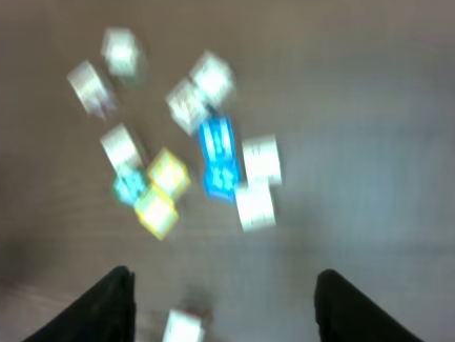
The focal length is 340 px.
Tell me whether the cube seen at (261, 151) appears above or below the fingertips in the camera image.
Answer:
Above
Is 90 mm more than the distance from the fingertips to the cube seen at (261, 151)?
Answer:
No
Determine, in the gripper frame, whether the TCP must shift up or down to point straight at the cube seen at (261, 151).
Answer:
Down
